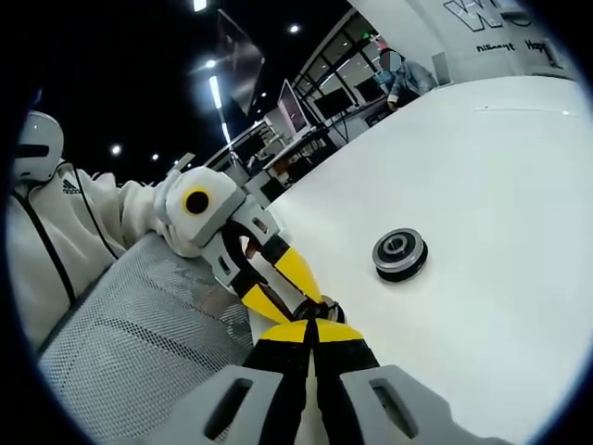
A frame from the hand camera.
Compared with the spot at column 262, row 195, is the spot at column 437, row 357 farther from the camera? no
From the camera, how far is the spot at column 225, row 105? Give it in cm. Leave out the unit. 333.4
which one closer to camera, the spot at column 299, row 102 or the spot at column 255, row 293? spot at column 255, row 293
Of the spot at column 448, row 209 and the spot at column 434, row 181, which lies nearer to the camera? spot at column 448, row 209
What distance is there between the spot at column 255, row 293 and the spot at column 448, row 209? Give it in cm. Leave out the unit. 18.7
